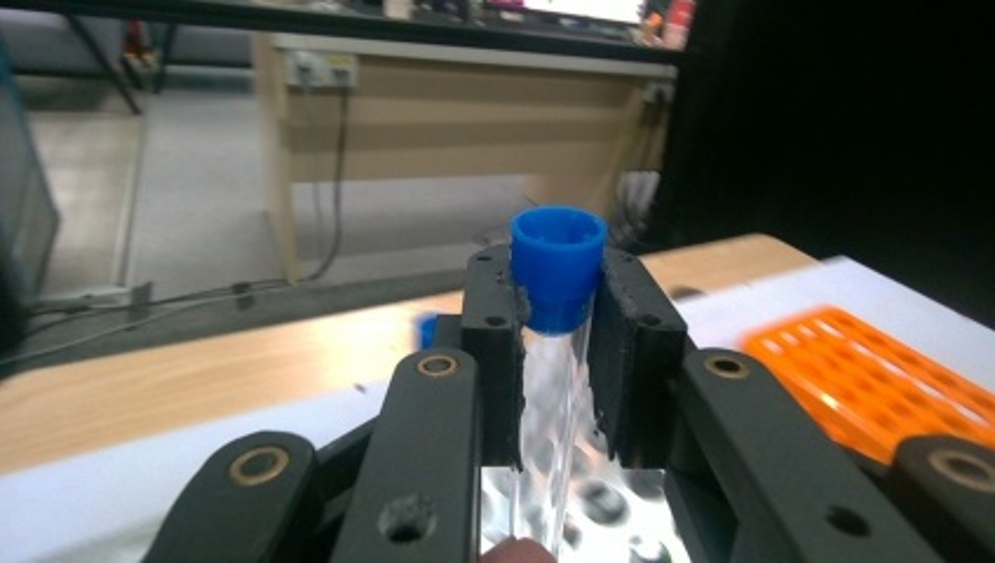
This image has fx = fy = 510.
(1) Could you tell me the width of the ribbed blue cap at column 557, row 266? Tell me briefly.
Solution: Probably around 0.7 inches.
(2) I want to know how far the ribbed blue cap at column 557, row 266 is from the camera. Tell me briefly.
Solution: About 3.8 inches.
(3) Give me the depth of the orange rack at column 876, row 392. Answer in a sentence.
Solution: The depth is 12.4 inches.
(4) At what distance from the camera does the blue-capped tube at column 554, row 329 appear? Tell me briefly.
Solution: About 4.0 inches.
